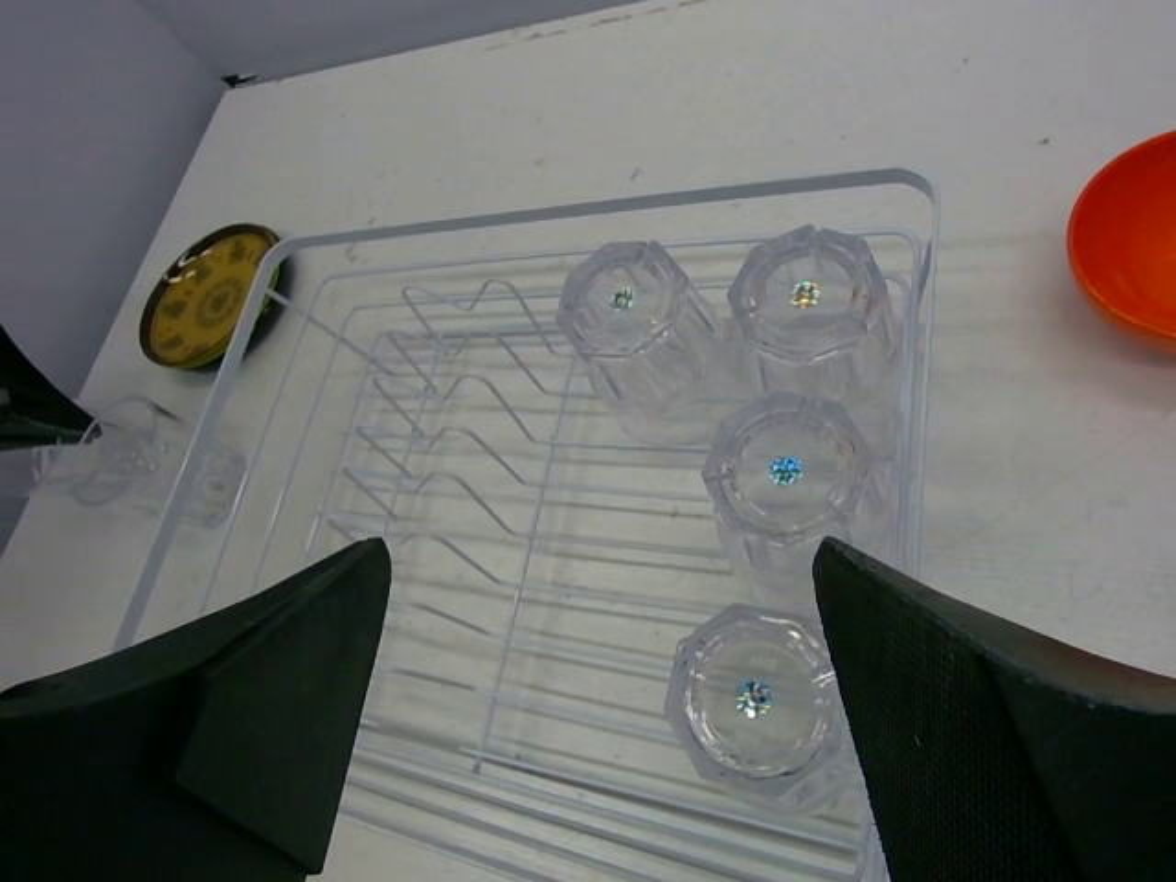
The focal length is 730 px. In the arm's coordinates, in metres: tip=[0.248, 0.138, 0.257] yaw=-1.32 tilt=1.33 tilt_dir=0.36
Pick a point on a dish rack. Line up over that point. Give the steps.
Dish rack: at (430, 421)
Where the gripper would land: (747, 643)
Gap right in the image: about -0.232 m
Gap up in the image: about 0.184 m
Image right, in the arm's axes = (cos(yaw), sin(yaw)) = (cos(-1.32), sin(-1.32)) = (0.248, -0.969)
Image up, in the arm's axes = (-sin(yaw), cos(yaw)) = (0.969, 0.248)
Move = gap right * image right + gap up * image up = -0.232 * (0.248, -0.969) + 0.184 * (0.969, 0.248) = (0.121, 0.270) m
New position = tip + move = (0.248, 0.138) + (0.121, 0.270) = (0.369, 0.408) m
Length of the move = sqrt(0.121^2 + 0.270^2) = 0.296 m
Already lined up (within 0.02 m)? 0.296 >= 0.02, so no
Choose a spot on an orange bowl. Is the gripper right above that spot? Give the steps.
Orange bowl: at (1121, 239)
Where the gripper would land: (747, 643)
Gap right in the image: about 0.179 m
Gap up in the image: about 0.187 m
Image right, in the arm's axes = (cos(yaw), sin(yaw)) = (cos(-1.32), sin(-1.32)) = (0.248, -0.969)
Image up, in the arm's axes = (-sin(yaw), cos(yaw)) = (0.969, 0.248)
Move = gap right * image right + gap up * image up = 0.179 * (0.248, -0.969) + 0.187 * (0.969, 0.248) = (0.226, -0.127) m
New position = tip + move = (0.248, 0.138) + (0.226, -0.127) = (0.474, 0.011) m
Length of the move = sqrt(0.226^2 + (-0.127)^2) = 0.259 m
Lined up (within 0.02 m)? 0.259 >= 0.02, so no
